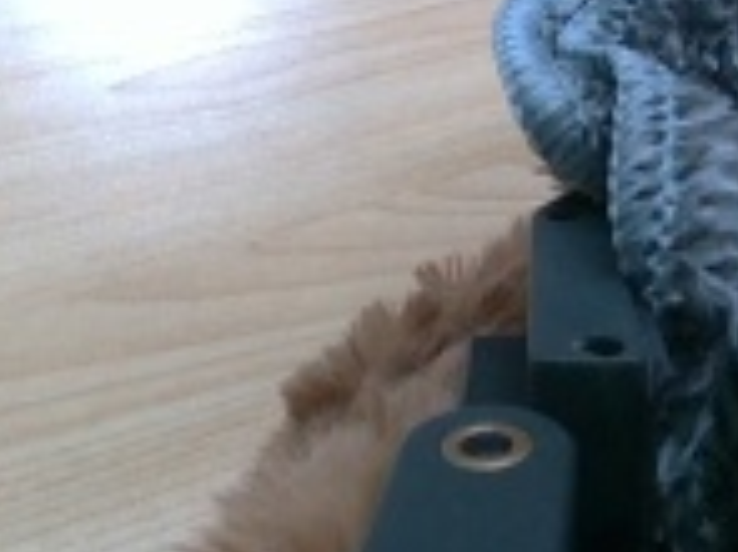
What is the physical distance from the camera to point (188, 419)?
0.201 m

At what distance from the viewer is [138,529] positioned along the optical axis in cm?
18.6

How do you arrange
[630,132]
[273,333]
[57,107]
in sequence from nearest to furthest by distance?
[630,132]
[273,333]
[57,107]

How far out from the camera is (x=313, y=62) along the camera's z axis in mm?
266

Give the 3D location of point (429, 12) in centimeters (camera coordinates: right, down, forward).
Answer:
(1.6, -6.7, 28.2)

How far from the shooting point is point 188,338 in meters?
0.212

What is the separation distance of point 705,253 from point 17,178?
6.91 inches

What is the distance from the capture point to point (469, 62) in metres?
0.270

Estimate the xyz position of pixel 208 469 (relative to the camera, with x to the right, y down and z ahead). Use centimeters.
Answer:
(-2.6, 3.3, 19.4)

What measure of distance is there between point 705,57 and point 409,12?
6.61 inches

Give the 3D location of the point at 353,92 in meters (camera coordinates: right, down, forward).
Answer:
(-0.002, -0.042, 0.260)

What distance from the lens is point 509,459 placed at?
7.6 cm

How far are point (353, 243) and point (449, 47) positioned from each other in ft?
0.231

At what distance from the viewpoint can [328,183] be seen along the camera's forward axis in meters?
0.240

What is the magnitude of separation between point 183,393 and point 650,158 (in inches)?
4.75

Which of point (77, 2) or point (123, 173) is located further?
point (77, 2)

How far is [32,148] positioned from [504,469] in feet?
0.620

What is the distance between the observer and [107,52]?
0.264 metres

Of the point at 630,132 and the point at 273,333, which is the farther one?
the point at 273,333

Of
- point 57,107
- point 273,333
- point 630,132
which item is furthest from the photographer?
point 57,107

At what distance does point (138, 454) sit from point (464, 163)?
0.316 feet

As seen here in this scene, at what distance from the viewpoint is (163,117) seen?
25.1 centimetres
